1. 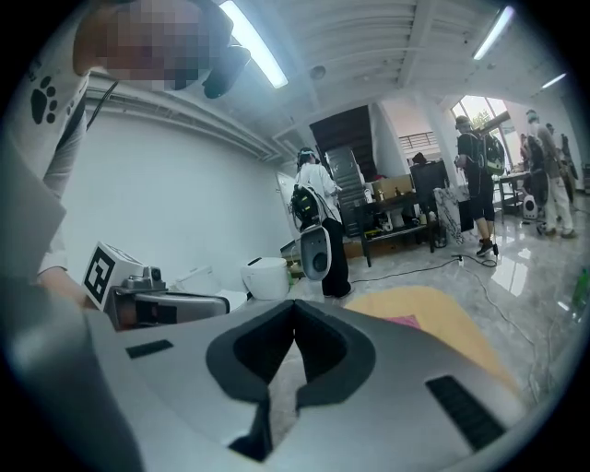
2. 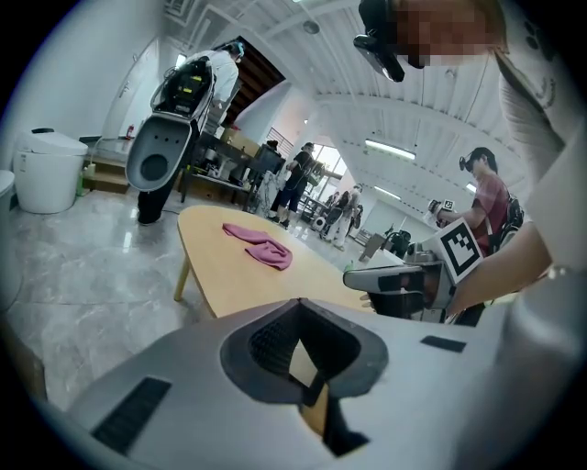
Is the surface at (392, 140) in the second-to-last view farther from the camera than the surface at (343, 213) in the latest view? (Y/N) N.
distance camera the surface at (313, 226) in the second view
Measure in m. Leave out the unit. 4.0
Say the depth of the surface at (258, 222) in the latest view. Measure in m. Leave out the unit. 0.6
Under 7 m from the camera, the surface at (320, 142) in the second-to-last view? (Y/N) Y.
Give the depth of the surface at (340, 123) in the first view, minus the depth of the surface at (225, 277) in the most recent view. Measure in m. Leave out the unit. 2.1
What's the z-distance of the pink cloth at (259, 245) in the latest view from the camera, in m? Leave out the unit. 0.4
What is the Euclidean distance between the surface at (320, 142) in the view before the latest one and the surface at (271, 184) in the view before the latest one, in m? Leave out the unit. 1.5
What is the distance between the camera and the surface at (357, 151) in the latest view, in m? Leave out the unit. 3.8
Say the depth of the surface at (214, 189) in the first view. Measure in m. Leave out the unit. 1.8
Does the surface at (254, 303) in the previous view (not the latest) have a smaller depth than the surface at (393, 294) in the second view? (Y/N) N.
